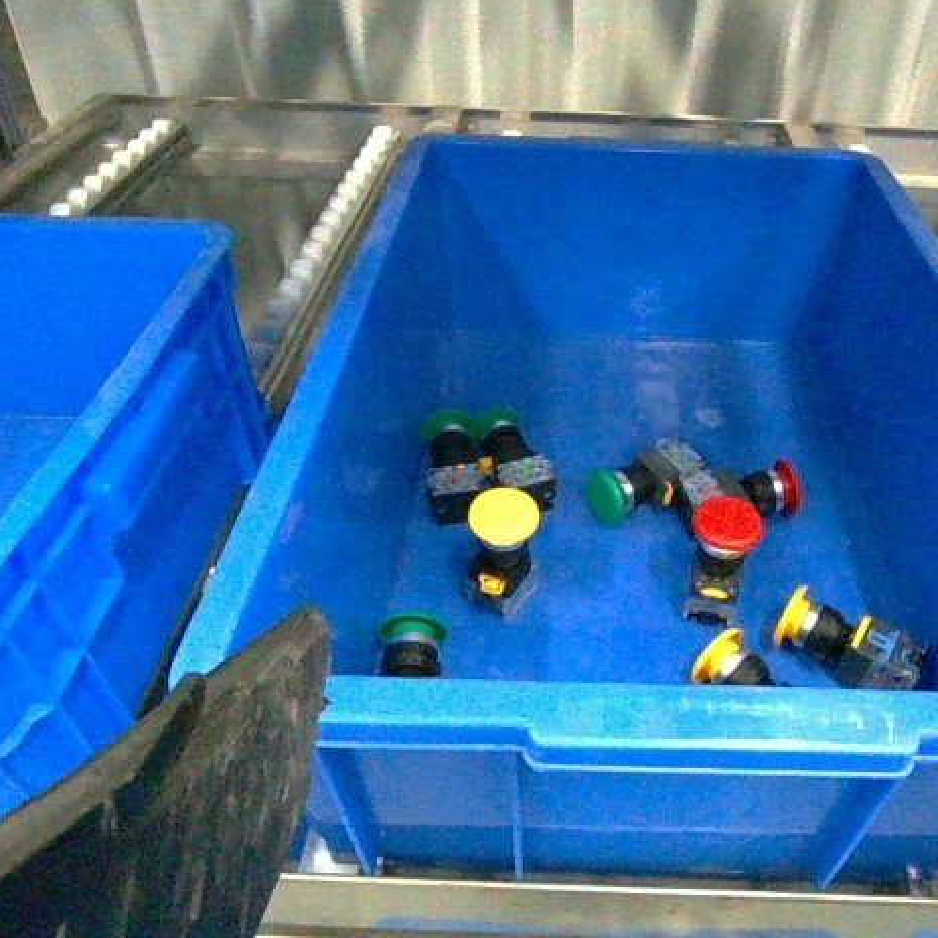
Relative to the end effector, the yellow button located at x=503, y=513 falls on the left.
In the photo, the red button located at x=728, y=523 is found to the right of the gripper.
The depth at the yellow button located at x=503, y=513 is forty-five centimetres.
